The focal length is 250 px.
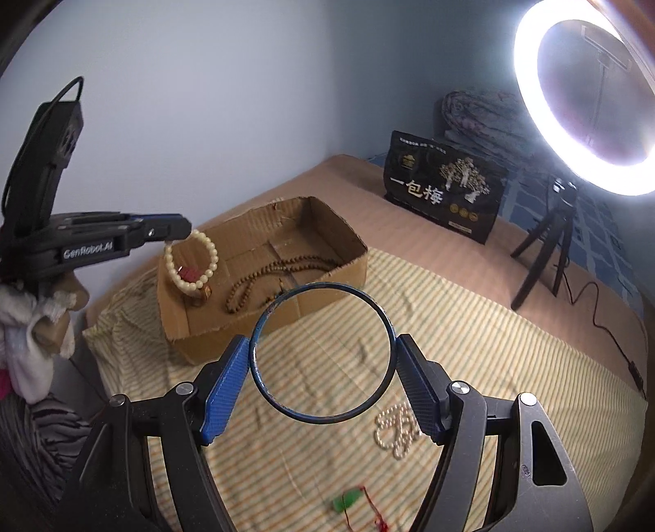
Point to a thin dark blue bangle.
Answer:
[328, 287]

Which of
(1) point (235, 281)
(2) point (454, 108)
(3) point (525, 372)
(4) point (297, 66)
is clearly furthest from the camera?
(2) point (454, 108)

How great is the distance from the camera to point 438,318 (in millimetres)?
292

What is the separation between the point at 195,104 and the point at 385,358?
0.507 meters

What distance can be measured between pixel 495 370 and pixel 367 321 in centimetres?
17.5

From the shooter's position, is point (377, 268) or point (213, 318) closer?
point (213, 318)

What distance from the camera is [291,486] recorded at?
0.170 m

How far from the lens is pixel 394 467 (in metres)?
0.176

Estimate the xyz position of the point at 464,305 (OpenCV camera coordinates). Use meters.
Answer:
(0.192, 0.046, 0.301)

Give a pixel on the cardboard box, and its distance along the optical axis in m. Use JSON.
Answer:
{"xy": [328, 229], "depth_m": 0.381}

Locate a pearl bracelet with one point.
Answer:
(393, 430)

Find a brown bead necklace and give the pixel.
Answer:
[256, 273]

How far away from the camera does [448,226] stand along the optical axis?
0.423 meters

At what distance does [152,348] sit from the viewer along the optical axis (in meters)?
0.276

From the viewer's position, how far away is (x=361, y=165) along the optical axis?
2.001ft

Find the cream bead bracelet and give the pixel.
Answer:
(213,250)

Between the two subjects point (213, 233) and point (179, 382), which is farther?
point (213, 233)

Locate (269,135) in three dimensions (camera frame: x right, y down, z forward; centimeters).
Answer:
(-11.6, -29.9, 48.8)

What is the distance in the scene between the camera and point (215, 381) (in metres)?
0.079

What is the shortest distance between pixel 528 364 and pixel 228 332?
0.362 meters

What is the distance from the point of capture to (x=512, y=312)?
27.9 centimetres

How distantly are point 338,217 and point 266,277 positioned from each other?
0.131 metres

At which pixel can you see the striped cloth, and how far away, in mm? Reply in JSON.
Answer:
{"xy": [471, 348], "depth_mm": 256}
